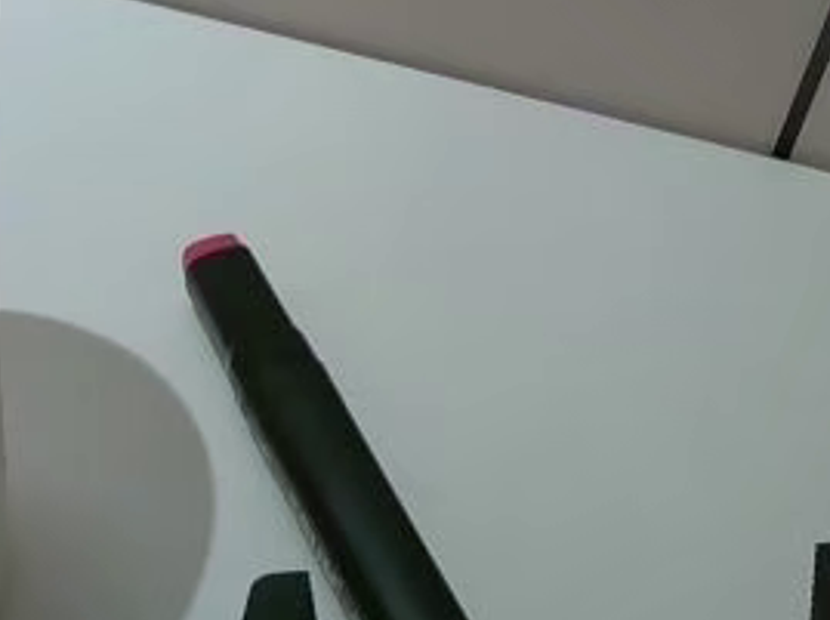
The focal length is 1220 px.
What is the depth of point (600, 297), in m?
0.267
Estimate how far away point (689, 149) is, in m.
0.305
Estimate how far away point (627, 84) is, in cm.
30.4
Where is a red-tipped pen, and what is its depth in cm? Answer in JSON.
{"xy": [365, 529], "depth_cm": 20.0}
